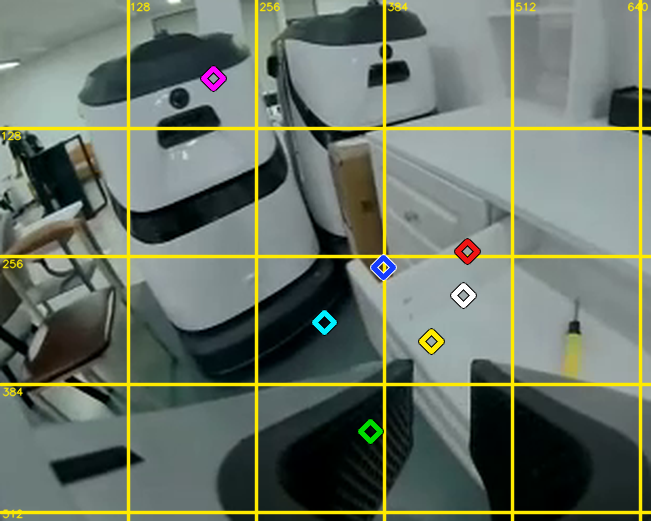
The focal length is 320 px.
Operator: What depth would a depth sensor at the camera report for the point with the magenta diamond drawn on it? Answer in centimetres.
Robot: 75.7 cm
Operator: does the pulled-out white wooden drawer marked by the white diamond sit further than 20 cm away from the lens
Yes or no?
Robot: yes
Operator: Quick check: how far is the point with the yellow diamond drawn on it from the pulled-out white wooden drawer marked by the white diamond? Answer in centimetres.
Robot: 8.0 cm
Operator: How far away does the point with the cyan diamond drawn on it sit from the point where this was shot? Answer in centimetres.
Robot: 124.4 cm
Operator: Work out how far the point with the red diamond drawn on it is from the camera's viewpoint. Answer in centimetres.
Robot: 36.4 cm
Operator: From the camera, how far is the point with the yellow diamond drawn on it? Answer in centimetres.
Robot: 35.7 cm
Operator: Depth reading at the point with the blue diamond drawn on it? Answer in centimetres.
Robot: 102.8 cm
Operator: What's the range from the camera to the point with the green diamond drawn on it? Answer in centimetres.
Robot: 8.9 cm
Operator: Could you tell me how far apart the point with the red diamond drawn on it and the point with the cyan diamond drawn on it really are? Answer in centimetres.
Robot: 93.0 cm
